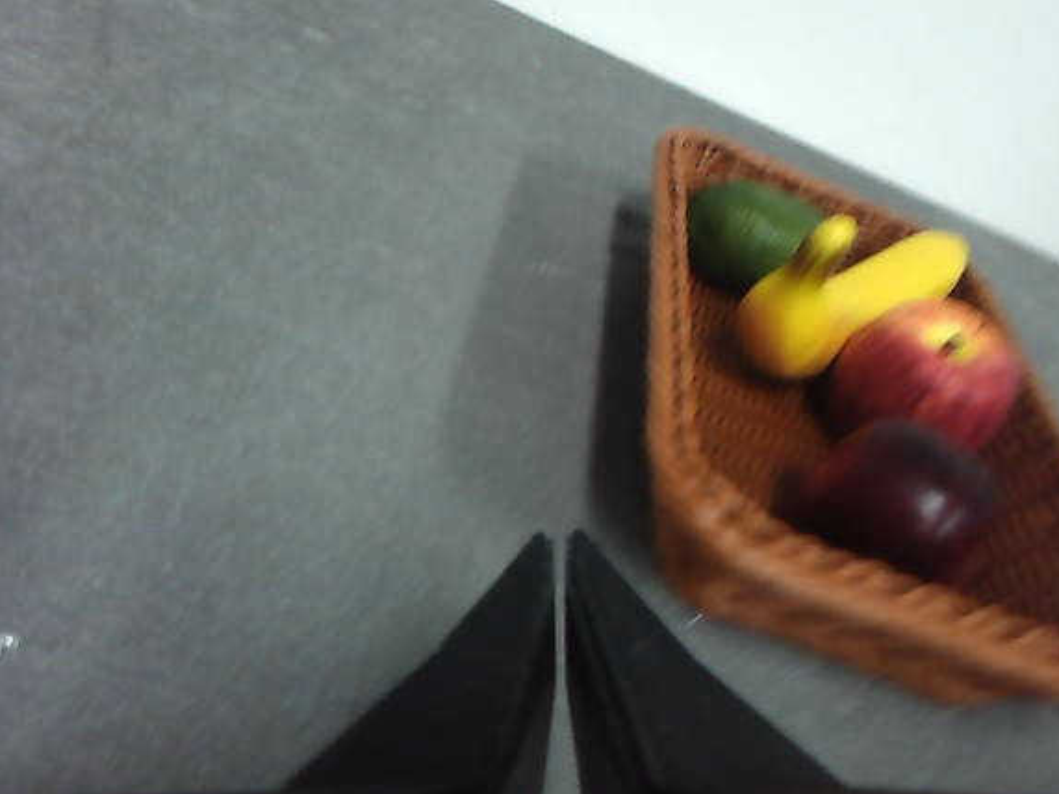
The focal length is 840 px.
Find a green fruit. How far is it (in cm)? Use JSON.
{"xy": [746, 225], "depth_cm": 42.1}
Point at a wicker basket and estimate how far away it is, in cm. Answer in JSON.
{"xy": [989, 618], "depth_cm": 24.9}
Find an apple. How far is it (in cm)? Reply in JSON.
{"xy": [931, 362], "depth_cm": 33.9}
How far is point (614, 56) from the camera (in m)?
0.704
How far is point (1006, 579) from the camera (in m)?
0.332
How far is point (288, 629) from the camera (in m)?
0.229
